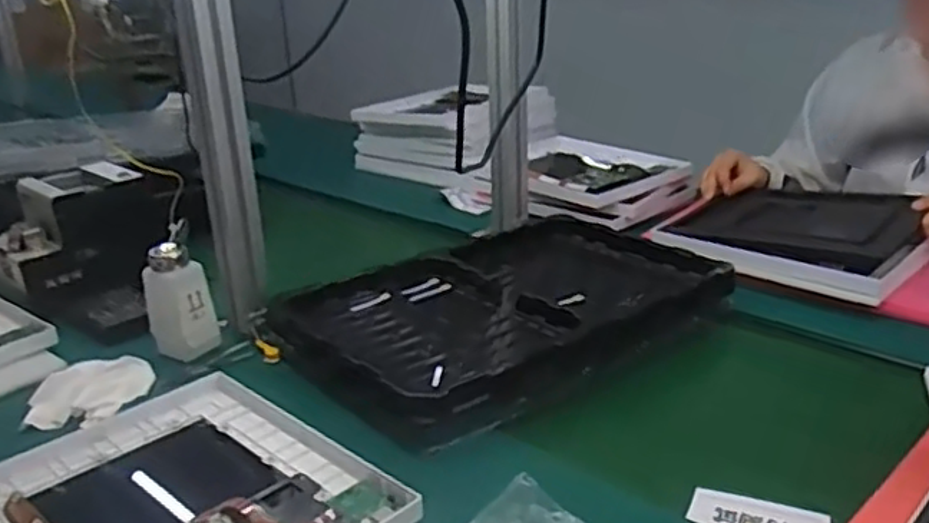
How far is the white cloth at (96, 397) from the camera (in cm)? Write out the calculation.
Opposite edges: (22, 424), (153, 369)
Physical size ~ 14.9 cm
Size in pixels = sqrt((153 - 22)**2 + (424 - 369)**2) = 142 px
Focal length ~ 820 px
Depth = focal length * physical size / size in pixels = 820 * 14.9 / 142 = 86.0 cm
